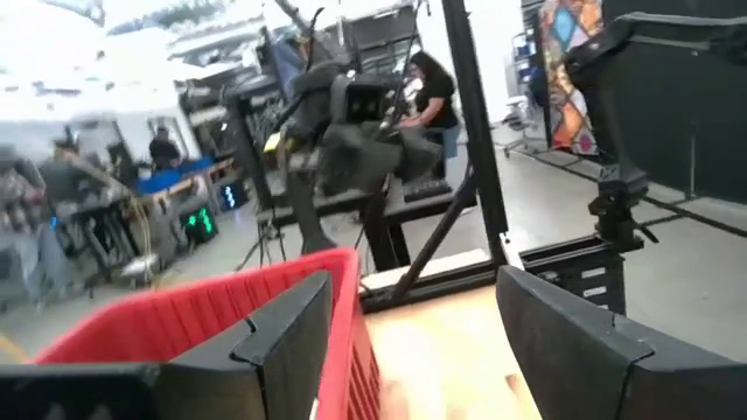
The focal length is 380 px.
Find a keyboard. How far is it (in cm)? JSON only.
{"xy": [418, 194], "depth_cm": 124.3}
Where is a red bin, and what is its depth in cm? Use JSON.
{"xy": [146, 328], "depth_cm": 61.8}
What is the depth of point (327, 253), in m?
0.587
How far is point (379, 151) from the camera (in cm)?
34.6
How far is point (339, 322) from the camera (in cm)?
39.4
